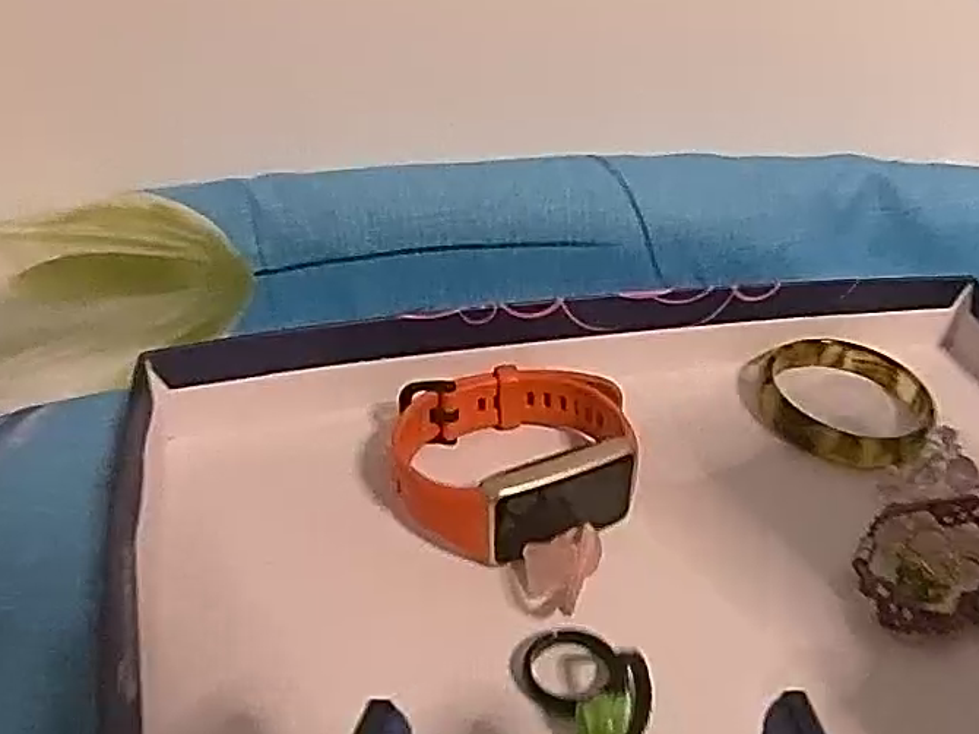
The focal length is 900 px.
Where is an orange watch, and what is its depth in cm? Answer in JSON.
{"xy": [522, 506], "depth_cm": 21.4}
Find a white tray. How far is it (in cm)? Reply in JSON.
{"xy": [287, 598], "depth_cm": 20.8}
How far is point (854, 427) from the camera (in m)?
0.28
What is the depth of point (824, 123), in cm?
35.8
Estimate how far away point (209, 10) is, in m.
0.26
